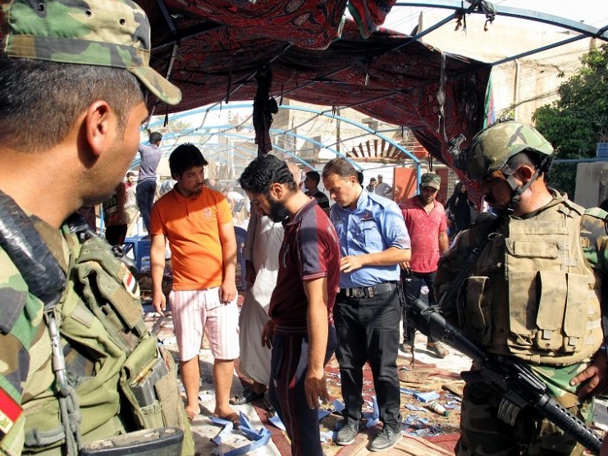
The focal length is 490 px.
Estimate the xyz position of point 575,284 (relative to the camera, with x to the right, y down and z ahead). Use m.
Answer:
(1.16, 0.24, 2.10)

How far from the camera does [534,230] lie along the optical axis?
86.6 inches

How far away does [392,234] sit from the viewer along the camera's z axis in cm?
371

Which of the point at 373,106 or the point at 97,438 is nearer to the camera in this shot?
the point at 97,438

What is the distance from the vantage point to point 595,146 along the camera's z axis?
563 inches

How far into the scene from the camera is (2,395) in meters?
0.74

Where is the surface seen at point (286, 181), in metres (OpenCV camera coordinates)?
(-0.10, -0.26, 2.69)

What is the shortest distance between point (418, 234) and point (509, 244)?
3.38 metres

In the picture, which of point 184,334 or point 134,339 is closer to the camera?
point 134,339

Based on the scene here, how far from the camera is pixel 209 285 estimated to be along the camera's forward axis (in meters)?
3.64

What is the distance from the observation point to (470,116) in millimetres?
5909

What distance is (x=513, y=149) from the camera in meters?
2.20

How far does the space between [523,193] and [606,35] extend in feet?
10.9

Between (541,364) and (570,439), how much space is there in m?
0.32

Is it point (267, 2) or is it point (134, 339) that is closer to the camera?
point (134, 339)

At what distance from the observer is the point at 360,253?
12.3ft

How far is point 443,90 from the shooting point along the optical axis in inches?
220

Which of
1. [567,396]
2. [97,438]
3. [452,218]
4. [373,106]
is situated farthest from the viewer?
[452,218]

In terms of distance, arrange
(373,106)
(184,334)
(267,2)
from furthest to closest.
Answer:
(373,106) → (184,334) → (267,2)

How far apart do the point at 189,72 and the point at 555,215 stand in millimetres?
4012

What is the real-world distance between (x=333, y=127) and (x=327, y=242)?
25868 millimetres

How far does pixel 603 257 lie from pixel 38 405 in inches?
85.8

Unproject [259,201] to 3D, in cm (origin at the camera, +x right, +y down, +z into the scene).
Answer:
(-25, -15, 272)
